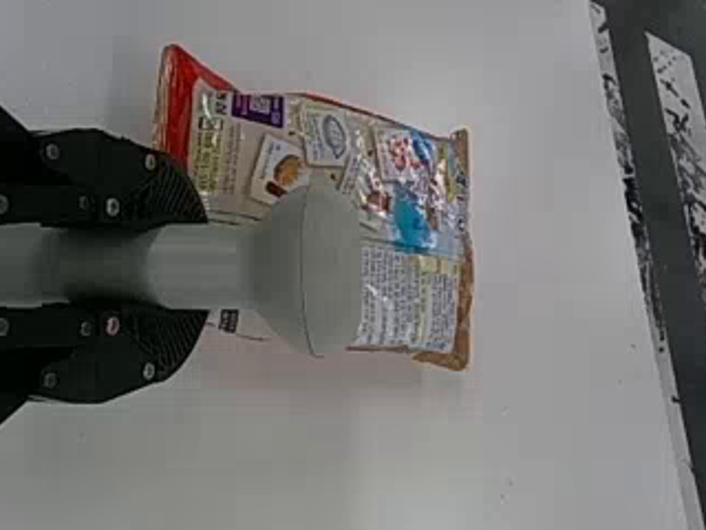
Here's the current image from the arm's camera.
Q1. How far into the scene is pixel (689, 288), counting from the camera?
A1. About 196.1 centimetres.

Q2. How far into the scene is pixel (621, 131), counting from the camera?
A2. About 201.1 centimetres.

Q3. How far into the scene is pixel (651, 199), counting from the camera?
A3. About 199.3 centimetres.

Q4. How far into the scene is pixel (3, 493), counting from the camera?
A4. About 21.8 centimetres.

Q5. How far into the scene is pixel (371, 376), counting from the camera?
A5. About 32.1 centimetres.

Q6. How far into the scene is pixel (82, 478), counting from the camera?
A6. About 23.3 centimetres.

